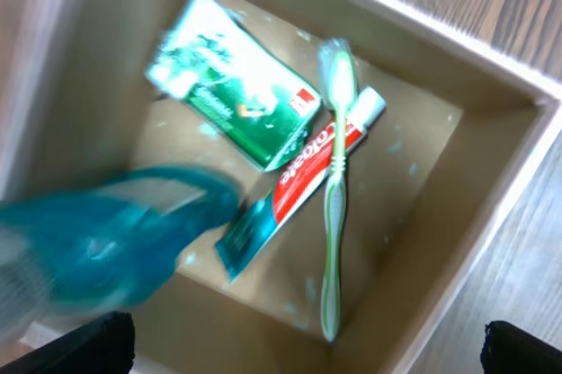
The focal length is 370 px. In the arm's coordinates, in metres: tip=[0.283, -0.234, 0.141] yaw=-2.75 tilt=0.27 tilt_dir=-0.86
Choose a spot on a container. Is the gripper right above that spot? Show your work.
Container: at (233, 349)
Where the gripper would land: (324, 210)
Gap right in the picture ≈ -0.047 m
Gap up in the picture ≈ -0.070 m
Picture right, in the arm's axes = (cos(yaw), sin(yaw)) = (cos(-2.75), sin(-2.75)) = (-0.924, -0.382)
Picture up, in the arm's axes = (-sin(yaw), cos(yaw)) = (0.382, -0.924)
Move = gap right × picture right + gap up × picture up = -0.047 × (-0.924, -0.382) + (-0.070) × (0.382, -0.924) = (0.017, 0.083) m
New position = tip + move = (0.283, -0.234) + (0.017, 0.083) = (0.300, -0.151) m
Distance to move = √(0.017² + 0.083²) = 0.085 m
Lined up (within 0.02 m)? 0.085 ≥ 0.02, so no
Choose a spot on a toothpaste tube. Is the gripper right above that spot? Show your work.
Toothpaste tube: at (264, 219)
Where the gripper would land: (324, 210)
Gap right in the picture ≈ -0.037 m
Gap up in the picture ≈ -0.003 m
Picture right, in the arm's axes = (cos(yaw), sin(yaw)) = (cos(-2.75), sin(-2.75)) = (-0.924, -0.382)
Picture up, in the arm's axes = (-sin(yaw), cos(yaw)) = (0.382, -0.924)
Move = gap right × picture right + gap up × picture up = -0.037 × (-0.924, -0.382) + (-0.003) × (0.382, -0.924) = (0.033, 0.017) m
New position = tip + move = (0.283, -0.234) + (0.033, 0.017) = (0.316, -0.217) m
Distance to move = √(0.033² + 0.017²) = 0.037 m
Lined up (within 0.02 m)? 0.037 ≥ 0.02, so no
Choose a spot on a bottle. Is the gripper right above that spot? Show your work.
Bottle: at (20, 254)
Where the gripper would land: (324, 210)
Gap right in the picture ≈ -0.081 m
Gap up in the picture ≈ 0.017 m, after correcting for the viewing angle (in raw pixels, the point is below the landing spot)
Picture right, in the arm's axes = (cos(yaw), sin(yaw)) = (cos(-2.75), sin(-2.75)) = (-0.924, -0.382)
Picture up, in the arm's axes = (-sin(yaw), cos(yaw)) = (0.382, -0.924)
Move = gap right × picture right + gap up × picture up = -0.081 × (-0.924, -0.382) + 0.017 × (0.382, -0.924) = (0.081, 0.015) m
New position = tip + move = (0.283, -0.234) + (0.081, 0.015) = (0.364, -0.219) m
Distance to move = √(0.081² + 0.015²) = 0.082 m
Lined up (within 0.02 m)? 0.082 ≥ 0.02, so no
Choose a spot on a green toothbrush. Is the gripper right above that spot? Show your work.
Green toothbrush: at (336, 72)
Where the gripper would land: (324, 210)
Gap right in the picture ≈ 0.006 m
Gap up in the picture ≈ 0.084 m
Picture right, in the arm's axes = (cos(yaw), sin(yaw)) = (cos(-2.75), sin(-2.75)) = (-0.924, -0.382)
Picture up, in the arm's axes = (-sin(yaw), cos(yaw)) = (0.382, -0.924)
Move = gap right × picture right + gap up × picture up = 0.006 × (-0.924, -0.382) + 0.084 × (0.382, -0.924) = (0.027, -0.080) m
New position = tip + move = (0.283, -0.234) + (0.027, -0.080) = (0.310, -0.314) m
Distance to move = √(0.027² + (-0.080)²) = 0.084 m
Lined up (within 0.02 m)? 0.084 ≥ 0.02, so no
